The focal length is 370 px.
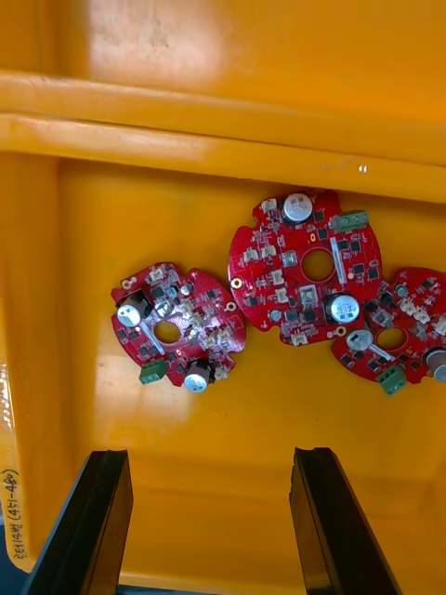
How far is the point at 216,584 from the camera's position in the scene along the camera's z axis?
26.9 centimetres

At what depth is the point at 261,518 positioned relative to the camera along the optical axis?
0.31m

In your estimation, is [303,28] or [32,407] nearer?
[303,28]

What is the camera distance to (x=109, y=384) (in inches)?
10.93

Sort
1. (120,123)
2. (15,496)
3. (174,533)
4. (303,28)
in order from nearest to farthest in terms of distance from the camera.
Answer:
(120,123) → (303,28) → (15,496) → (174,533)

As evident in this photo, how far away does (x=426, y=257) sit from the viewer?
228mm

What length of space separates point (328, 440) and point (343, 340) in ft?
0.31

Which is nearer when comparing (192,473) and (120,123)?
(120,123)

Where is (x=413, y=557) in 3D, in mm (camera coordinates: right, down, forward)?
(162, 218, 292)

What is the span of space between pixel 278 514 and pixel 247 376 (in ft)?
0.46

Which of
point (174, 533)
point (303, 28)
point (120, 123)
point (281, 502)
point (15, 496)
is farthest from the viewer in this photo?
point (281, 502)

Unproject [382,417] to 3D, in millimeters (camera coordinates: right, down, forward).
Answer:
(130, 100, 279)

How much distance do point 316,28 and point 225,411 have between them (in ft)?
0.83

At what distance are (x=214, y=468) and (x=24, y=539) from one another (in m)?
0.14

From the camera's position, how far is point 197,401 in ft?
0.92

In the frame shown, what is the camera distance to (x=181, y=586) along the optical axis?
0.27m

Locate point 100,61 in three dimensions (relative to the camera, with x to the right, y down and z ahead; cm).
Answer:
(-6.2, -12.4, 19.7)

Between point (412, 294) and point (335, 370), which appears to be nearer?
point (412, 294)

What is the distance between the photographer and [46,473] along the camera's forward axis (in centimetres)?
25.6

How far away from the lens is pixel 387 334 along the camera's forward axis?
0.25m

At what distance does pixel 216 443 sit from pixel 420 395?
0.16 meters

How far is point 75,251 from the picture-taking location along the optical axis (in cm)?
23.9

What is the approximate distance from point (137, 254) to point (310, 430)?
19.1cm
